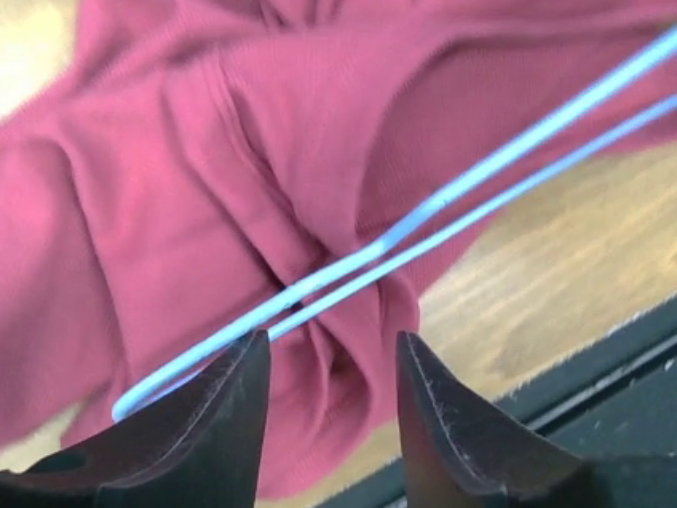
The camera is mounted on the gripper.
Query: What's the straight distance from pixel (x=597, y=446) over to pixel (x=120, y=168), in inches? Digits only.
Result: 10.0
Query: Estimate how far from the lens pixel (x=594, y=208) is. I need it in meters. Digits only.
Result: 0.284
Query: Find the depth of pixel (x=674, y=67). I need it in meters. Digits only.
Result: 0.255
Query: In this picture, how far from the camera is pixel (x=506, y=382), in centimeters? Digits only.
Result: 28.3
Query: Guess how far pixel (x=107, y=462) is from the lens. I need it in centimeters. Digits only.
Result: 7.4
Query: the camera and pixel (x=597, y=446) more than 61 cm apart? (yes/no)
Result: No
